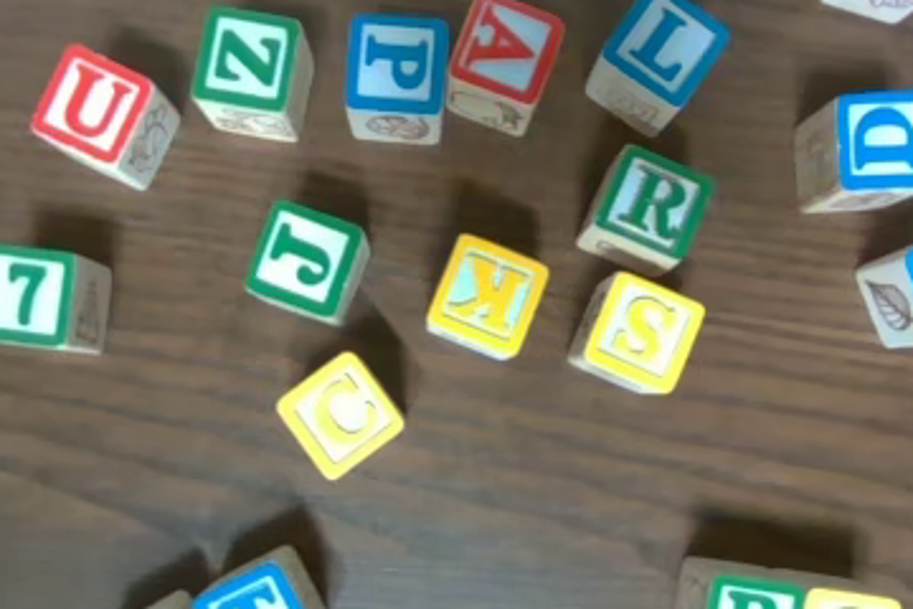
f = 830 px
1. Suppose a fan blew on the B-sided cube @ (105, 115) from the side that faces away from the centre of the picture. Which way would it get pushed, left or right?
right
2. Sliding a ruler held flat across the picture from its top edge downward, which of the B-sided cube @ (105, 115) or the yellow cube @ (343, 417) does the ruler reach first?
the B-sided cube
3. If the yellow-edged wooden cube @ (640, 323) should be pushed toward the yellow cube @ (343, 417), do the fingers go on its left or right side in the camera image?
right
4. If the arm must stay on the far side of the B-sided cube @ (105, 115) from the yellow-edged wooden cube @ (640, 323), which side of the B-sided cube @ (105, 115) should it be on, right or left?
left
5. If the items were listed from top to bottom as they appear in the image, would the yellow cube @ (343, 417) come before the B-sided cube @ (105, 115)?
no
